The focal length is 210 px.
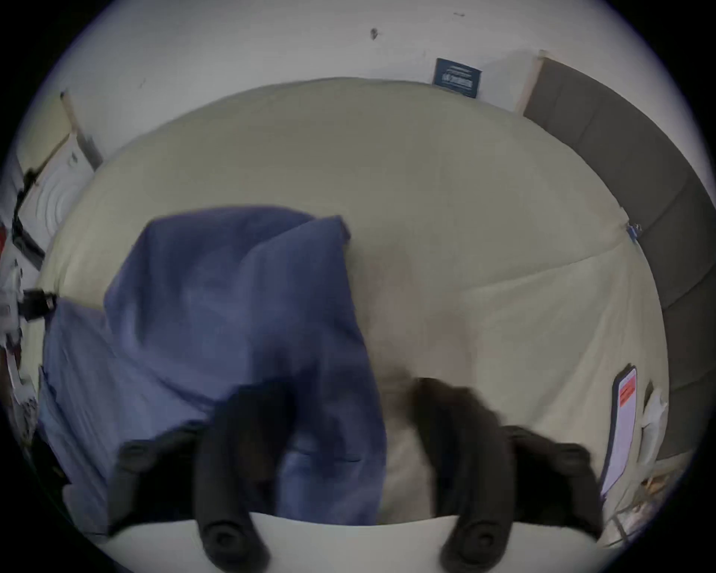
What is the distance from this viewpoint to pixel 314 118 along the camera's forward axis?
0.226 metres

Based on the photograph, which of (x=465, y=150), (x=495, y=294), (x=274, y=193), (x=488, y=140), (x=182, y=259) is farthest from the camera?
(x=488, y=140)

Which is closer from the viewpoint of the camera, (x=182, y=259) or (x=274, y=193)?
(x=274, y=193)

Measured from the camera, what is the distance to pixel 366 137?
0.642ft

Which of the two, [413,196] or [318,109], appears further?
[318,109]

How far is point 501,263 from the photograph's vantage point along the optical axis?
129mm

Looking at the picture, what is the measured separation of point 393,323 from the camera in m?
0.111

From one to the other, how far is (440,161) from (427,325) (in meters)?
0.171

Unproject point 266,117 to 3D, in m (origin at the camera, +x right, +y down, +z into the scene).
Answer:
(-0.142, -0.261, 0.237)

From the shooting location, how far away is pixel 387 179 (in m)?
0.161

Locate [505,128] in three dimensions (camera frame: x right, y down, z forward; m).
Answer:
(0.296, -0.318, 0.274)

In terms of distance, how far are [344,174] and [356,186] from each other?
2.1 cm

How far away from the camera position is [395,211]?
0.475 feet

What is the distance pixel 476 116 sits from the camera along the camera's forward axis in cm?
28.6

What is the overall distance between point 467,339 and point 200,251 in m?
0.242

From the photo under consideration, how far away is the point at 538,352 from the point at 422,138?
24.5cm

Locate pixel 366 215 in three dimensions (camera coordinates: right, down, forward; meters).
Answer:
(0.006, -0.050, 0.142)

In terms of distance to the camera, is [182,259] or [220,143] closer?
[182,259]

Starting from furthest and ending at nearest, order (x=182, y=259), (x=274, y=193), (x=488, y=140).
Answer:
(x=488, y=140), (x=182, y=259), (x=274, y=193)

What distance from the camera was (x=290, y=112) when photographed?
0.244 meters

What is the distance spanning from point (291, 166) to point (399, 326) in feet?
0.544

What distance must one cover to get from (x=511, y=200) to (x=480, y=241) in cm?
8.4

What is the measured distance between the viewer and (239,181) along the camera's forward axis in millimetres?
159
